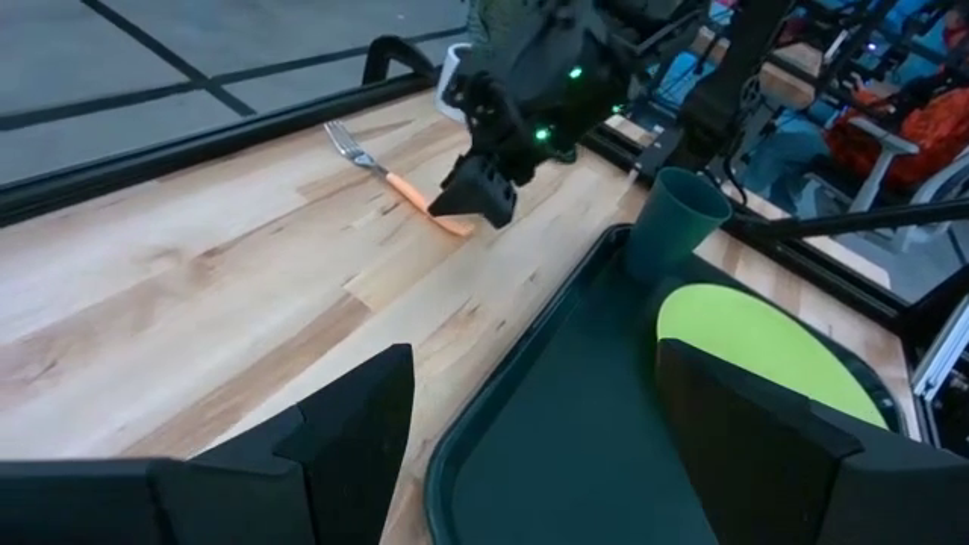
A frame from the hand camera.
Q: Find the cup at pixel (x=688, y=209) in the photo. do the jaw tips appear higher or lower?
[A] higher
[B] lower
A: B
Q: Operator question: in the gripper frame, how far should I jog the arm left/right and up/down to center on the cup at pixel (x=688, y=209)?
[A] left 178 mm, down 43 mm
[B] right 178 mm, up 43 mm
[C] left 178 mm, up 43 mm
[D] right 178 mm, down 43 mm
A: D
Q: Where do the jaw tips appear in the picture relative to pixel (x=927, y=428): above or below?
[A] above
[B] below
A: A
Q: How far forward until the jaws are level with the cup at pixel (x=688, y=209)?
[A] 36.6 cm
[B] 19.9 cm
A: A
